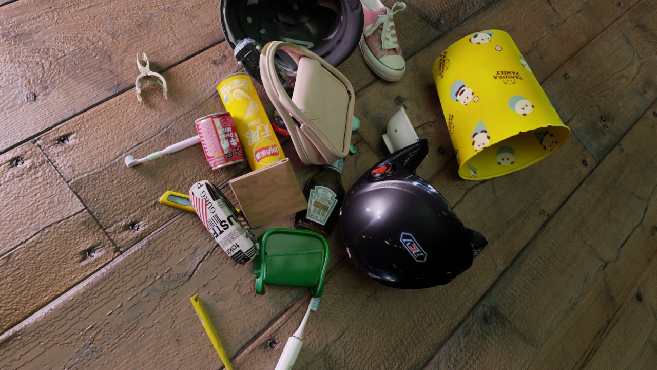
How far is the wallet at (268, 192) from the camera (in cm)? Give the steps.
Edges: (239, 205), (298, 181)
Actual span across the view ≈ 11.3 cm
Span in the image = √((298 − 239)² + (205 − 181)²) = 64 px
Focal length ≈ 470 px
Depth = focal length × actual span / span in the image = 470 × 11.3 / 64 = 83.0 cm
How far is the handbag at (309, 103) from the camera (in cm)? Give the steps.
Edges: (283, 41), (343, 158)
Actual span across the view ≈ 24.2 cm
Span in the image = √((343 − 283)² + (158 − 41)²) = 131 px
Depth = focal length × actual span / span in the image = 470 × 24.2 / 131 = 86.8 cm
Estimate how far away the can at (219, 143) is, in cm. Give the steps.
Edges: (211, 114), (228, 165)
Actual span across the view ≈ 9.8 cm
Span in the image = √((228 − 211)² + (165 − 114)²) = 54 px
Depth = focal length × actual span / span in the image = 470 × 9.8 / 54 = 85.3 cm
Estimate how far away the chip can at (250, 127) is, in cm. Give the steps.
Edges: (230, 74), (269, 165)
Actual span across the view ≈ 18.6 cm
Span in the image = √((269 − 230)² + (165 − 74)²) = 99 px
Depth = focal length × actual span / span in the image = 470 × 18.6 / 99 = 88.3 cm
